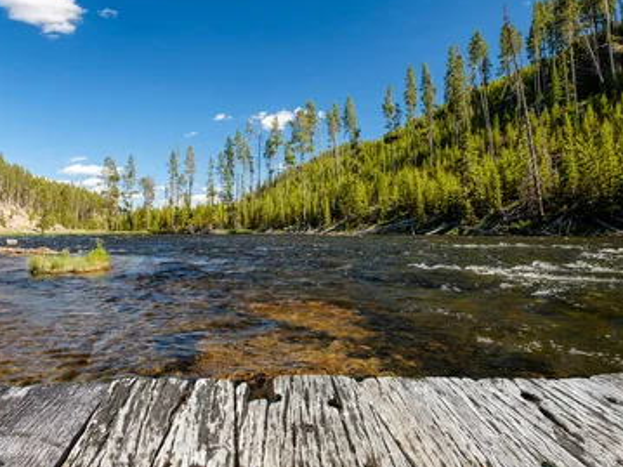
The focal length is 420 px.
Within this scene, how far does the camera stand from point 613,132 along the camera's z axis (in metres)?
48.4

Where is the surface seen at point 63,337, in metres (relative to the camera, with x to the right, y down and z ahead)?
(-4.56, 1.91, 7.09)

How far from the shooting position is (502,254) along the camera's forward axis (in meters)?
21.6

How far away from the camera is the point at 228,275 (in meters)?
16.3

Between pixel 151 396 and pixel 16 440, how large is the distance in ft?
1.95

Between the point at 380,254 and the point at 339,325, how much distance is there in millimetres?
15949

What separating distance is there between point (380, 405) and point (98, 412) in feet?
4.45

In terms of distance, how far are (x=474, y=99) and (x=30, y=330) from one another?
3537 inches

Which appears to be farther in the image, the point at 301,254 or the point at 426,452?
the point at 301,254

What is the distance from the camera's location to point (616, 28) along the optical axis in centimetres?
8370

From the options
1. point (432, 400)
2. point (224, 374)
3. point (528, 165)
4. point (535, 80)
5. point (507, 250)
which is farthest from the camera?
point (535, 80)

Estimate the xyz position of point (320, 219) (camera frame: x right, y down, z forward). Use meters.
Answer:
(0.76, -2.06, 67.38)

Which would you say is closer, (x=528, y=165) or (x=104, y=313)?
(x=104, y=313)

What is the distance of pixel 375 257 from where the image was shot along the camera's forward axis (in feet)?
72.6

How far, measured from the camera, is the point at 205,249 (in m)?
31.7

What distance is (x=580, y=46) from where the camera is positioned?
80864 millimetres

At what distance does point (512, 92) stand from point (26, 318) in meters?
87.5

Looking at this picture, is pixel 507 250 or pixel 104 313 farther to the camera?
pixel 507 250

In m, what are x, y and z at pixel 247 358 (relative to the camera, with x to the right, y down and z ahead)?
(-1.02, 1.90, 6.24)

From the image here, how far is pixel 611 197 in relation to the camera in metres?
36.3

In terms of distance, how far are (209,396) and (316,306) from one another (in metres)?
8.31

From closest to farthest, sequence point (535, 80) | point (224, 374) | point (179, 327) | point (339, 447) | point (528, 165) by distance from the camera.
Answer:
1. point (339, 447)
2. point (224, 374)
3. point (179, 327)
4. point (528, 165)
5. point (535, 80)

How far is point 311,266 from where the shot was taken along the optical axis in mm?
19033
